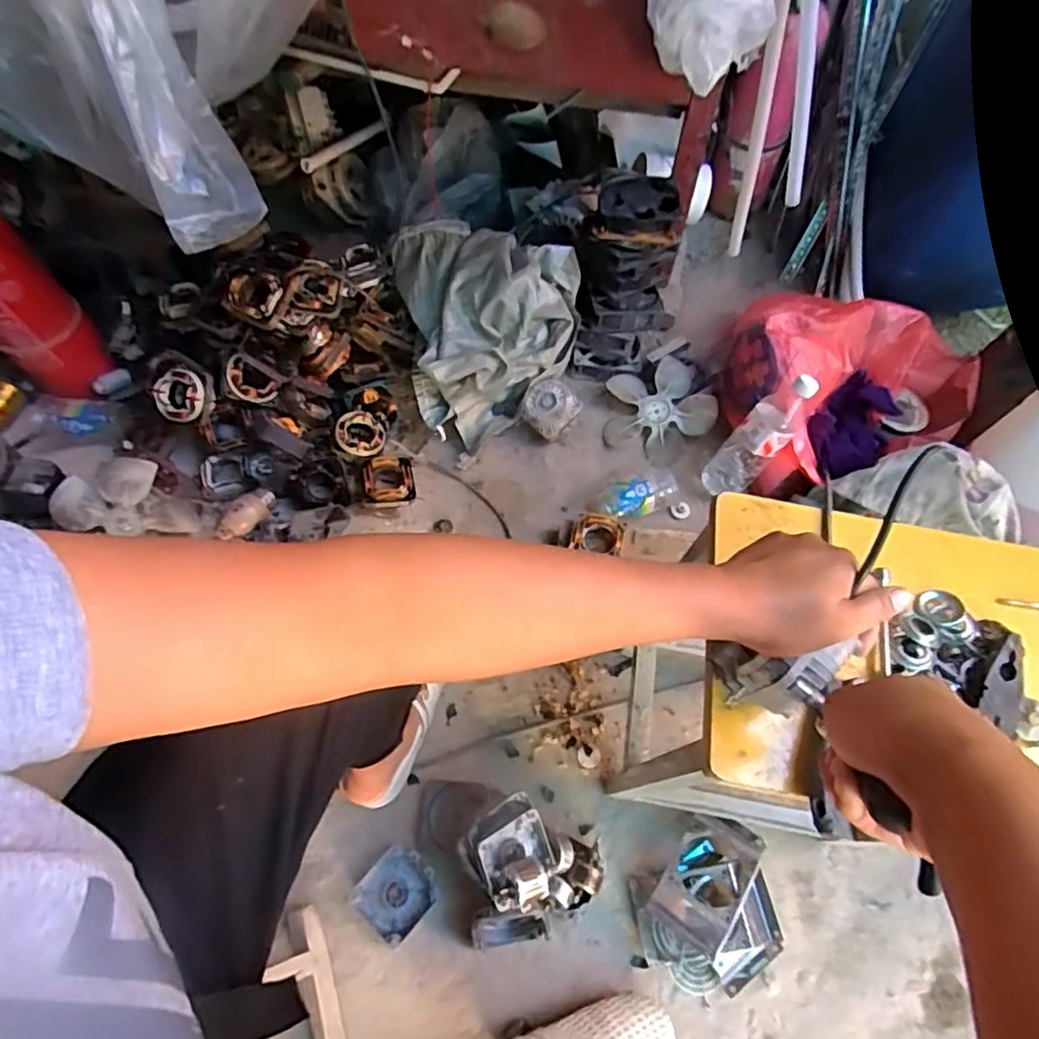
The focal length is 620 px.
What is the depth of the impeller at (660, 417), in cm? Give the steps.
Edge pixels: (606, 423), (716, 422)
Actual size ≈ 19.2 cm
Size in pixels = sqrt((716 - 606)^2 + (423 - 422)^2) = 110 px
Depth = focal length * actual size / size in pixels = 620 * 19.2 / 110 = 108.2 cm
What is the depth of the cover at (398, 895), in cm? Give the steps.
Edge pixels: (424, 861), (368, 924)
Actual size ≈ 10.4 cm
Size in pixels = sqrt((424 - 368)^2 + (924 - 861)^2) = 84 px
Depth = focal length * actual size / size in pixels = 620 * 10.4 / 84 = 76.8 cm
